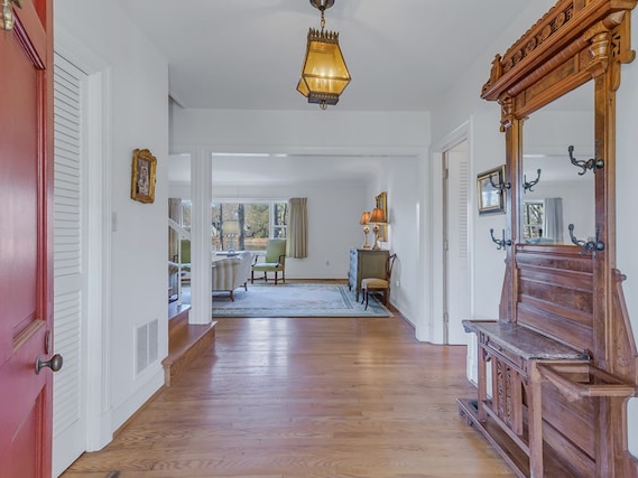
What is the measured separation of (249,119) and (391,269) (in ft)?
10.1

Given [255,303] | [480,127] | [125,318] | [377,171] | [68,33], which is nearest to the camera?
[68,33]

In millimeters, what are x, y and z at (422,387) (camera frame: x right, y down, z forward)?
(747, 1078, 2573)

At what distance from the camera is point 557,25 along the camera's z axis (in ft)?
4.84

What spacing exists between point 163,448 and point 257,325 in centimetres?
245

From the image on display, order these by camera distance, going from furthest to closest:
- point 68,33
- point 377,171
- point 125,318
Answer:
point 377,171 → point 125,318 → point 68,33

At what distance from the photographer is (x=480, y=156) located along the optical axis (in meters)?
2.52

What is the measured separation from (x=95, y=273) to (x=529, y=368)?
6.81ft

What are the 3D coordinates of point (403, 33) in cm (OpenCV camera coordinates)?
(54, -131, 226)

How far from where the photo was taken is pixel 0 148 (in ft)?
2.17

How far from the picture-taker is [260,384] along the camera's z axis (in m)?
2.65

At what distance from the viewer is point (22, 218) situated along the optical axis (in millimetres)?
790

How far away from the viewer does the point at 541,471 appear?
1.42 m

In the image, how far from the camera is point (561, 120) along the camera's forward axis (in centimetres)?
158

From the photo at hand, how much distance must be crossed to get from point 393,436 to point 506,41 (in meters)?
2.44

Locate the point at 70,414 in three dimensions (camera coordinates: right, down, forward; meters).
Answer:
(-1.22, 0.86, 1.77)

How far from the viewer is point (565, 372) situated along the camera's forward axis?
1367 millimetres

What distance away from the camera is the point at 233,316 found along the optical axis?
185 inches

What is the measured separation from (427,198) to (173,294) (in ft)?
10.8

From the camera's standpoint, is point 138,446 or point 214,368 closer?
point 138,446

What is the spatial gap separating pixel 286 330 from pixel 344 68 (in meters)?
3.06

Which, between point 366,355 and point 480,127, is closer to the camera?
point 480,127

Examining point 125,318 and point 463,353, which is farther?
point 463,353
